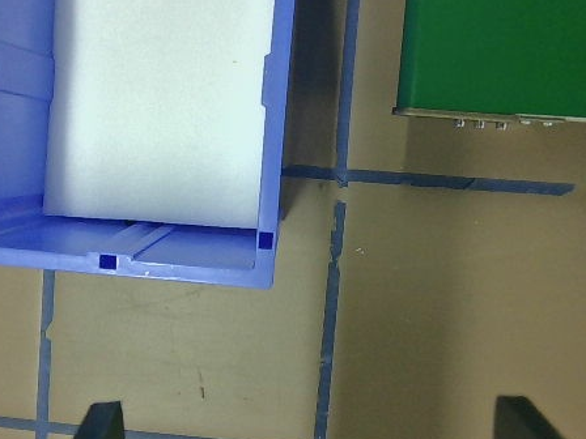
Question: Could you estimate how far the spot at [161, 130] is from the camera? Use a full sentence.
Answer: The spot at [161, 130] has a depth from the camera of 45.8 cm.

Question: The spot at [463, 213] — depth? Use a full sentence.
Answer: Along the camera's viewing axis, the spot at [463, 213] is 49.4 cm out.

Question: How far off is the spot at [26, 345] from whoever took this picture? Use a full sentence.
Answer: The distance between the camera and the spot at [26, 345] comes out to 51.6 cm.

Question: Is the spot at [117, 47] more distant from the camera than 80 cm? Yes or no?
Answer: No

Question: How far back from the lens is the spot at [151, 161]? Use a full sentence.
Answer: From the lens, the spot at [151, 161] is about 46.0 cm away.

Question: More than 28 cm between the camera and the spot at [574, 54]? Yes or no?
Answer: Yes

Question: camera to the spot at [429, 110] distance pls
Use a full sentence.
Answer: The z-distance from the camera to the spot at [429, 110] is 41.4 cm.

